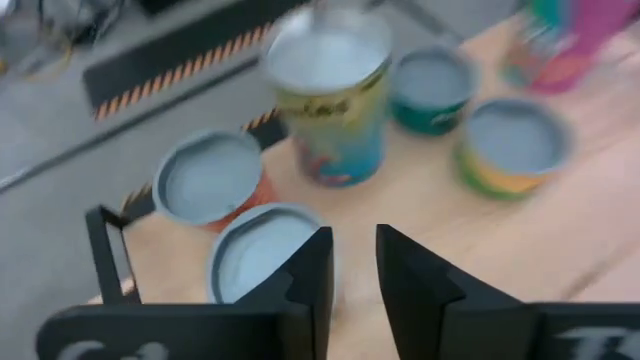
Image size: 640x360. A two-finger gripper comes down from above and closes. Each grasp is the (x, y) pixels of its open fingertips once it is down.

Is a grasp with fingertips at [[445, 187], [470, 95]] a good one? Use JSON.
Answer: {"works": false, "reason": "slips"}

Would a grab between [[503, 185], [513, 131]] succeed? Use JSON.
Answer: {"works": false, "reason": "too_narrow"}

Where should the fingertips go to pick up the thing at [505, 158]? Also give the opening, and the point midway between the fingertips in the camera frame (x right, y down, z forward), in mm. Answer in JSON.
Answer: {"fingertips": [[440, 139], [568, 183]], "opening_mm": 84, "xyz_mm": [121, -16, 219]}

